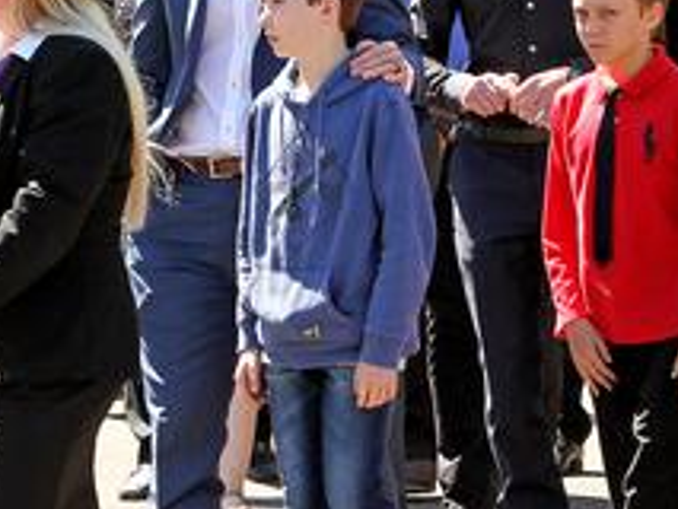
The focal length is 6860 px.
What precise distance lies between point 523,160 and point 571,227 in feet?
7.98

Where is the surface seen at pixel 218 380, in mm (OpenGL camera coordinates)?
(-272, -282, -15426)

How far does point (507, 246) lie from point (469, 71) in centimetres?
68

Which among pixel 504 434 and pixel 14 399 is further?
pixel 504 434

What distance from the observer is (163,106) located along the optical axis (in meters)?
15.8

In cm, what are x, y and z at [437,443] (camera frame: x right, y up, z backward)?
(29, -56, -2047)

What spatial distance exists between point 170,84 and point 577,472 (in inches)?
227

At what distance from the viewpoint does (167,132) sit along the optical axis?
15737 millimetres

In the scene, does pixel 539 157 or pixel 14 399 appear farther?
pixel 539 157

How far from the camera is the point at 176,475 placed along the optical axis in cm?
1518

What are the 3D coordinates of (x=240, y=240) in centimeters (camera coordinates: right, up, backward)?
(-22, 3, -1514)

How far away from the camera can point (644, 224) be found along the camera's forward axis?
15377mm

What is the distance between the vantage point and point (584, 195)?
1547 centimetres

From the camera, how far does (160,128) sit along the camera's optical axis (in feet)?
51.5

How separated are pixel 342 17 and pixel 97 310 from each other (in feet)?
4.43

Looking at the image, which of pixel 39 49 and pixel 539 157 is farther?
pixel 539 157

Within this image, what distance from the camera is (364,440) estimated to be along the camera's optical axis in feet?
48.1

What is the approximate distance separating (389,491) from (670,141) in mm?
1151

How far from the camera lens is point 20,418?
1348 cm

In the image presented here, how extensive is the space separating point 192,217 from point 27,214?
7.67 ft

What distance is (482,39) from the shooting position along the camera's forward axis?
1824 cm
